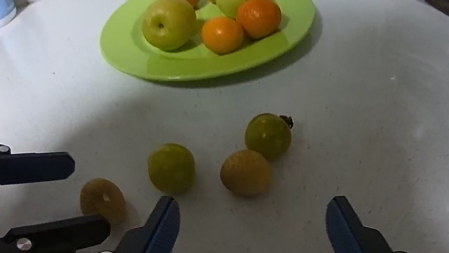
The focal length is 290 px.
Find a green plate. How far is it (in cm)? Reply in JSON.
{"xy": [125, 48], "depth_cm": 25.2}
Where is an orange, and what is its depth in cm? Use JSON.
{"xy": [220, 34], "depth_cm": 23.1}
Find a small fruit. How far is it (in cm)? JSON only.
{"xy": [247, 173], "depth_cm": 15.5}
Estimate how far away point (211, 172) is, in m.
0.18
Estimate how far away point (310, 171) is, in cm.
17.8
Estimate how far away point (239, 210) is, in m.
0.16
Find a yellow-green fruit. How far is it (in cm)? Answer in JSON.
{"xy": [268, 132], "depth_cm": 17.0}
